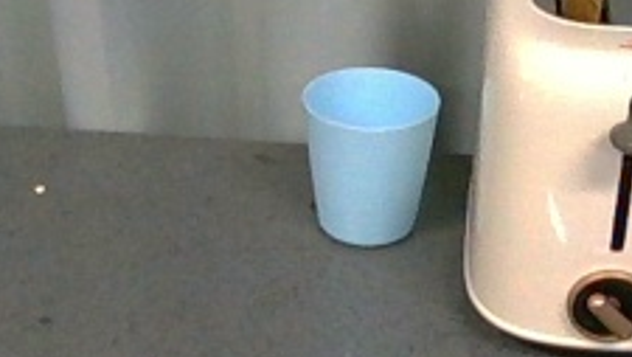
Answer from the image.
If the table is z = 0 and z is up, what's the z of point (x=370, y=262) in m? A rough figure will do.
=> 0.00
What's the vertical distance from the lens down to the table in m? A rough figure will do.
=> 0.34
